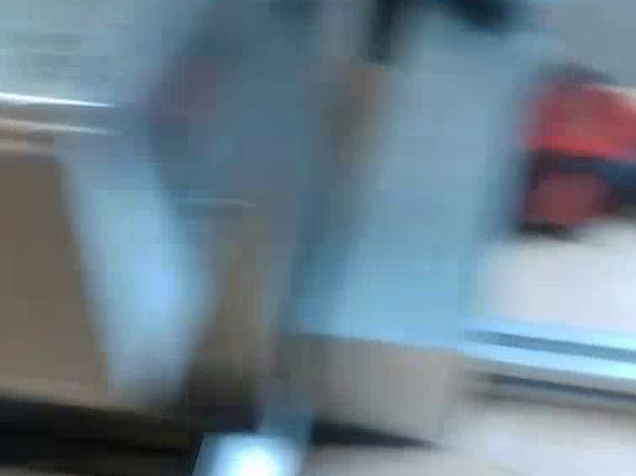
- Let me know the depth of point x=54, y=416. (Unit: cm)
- 46.3 centimeters
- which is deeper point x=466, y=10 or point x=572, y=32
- point x=572, y=32
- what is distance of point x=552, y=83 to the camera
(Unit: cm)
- 62.7 centimeters
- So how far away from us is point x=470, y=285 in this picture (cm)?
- 48.6 centimeters
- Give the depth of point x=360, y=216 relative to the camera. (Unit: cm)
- 52.0 centimeters
